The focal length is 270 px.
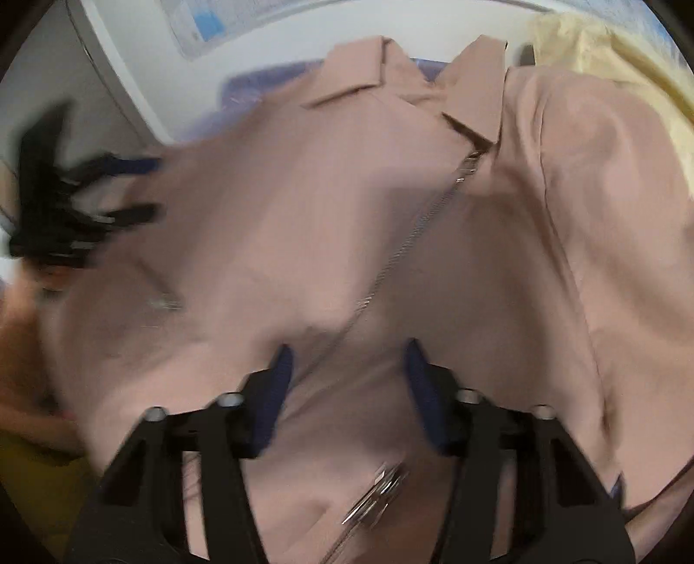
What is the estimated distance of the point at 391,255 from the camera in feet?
0.53

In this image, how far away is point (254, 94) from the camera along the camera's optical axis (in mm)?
353

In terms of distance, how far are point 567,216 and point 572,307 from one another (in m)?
0.06

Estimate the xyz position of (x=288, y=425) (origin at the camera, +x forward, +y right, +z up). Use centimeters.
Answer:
(13.2, -3.3, -8.0)

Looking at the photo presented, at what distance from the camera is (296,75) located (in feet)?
0.96

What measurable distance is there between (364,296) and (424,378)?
0.232ft

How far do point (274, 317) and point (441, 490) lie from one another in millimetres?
136

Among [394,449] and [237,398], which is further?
[394,449]

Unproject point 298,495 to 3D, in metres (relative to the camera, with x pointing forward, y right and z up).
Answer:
(0.112, -0.027, -0.119)

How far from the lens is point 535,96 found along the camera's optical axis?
0.483 ft

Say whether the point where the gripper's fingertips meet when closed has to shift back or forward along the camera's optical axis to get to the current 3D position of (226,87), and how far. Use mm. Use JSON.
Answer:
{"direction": "forward", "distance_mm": 257}

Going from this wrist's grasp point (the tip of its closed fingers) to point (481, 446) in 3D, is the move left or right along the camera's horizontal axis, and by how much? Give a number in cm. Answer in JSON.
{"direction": "right", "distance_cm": 3.5}

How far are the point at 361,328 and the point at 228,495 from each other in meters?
0.11

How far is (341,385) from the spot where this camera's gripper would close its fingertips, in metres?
0.02

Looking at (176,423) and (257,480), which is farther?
(257,480)

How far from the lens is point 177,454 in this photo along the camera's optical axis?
56 mm

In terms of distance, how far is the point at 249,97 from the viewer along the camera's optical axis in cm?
36.1

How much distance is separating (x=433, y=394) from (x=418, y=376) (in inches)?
0.57

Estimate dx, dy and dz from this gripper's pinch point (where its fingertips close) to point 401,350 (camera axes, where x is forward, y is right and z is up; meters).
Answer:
(0.010, 0.028, 0.000)

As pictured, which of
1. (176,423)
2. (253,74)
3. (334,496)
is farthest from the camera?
(253,74)

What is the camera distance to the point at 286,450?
0.413 feet

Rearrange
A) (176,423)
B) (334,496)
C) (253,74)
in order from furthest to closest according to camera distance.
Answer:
(253,74) → (334,496) → (176,423)

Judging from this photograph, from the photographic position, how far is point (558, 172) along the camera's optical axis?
12.6cm

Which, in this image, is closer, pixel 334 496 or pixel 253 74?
pixel 334 496

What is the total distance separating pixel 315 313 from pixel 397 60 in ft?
0.90

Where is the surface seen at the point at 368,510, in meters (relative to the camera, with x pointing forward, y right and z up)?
(0.103, 0.011, -0.121)

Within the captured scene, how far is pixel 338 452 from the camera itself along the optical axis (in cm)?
12.2
